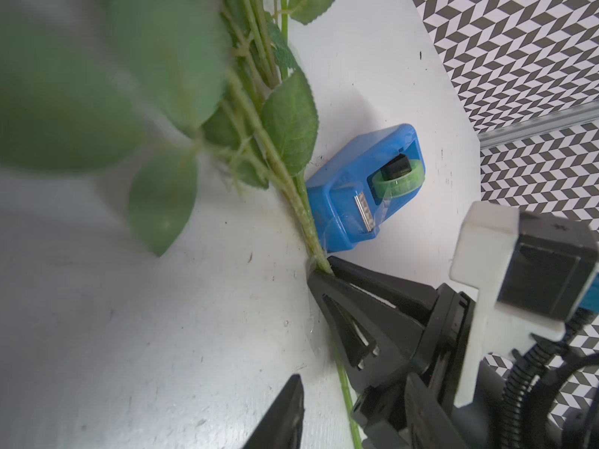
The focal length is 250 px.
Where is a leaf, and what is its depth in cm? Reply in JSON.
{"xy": [162, 194], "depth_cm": 11.2}
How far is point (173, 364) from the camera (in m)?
0.117
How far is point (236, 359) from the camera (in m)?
0.142
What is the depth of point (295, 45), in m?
0.189
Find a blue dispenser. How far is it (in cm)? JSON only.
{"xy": [364, 183], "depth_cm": 18.5}
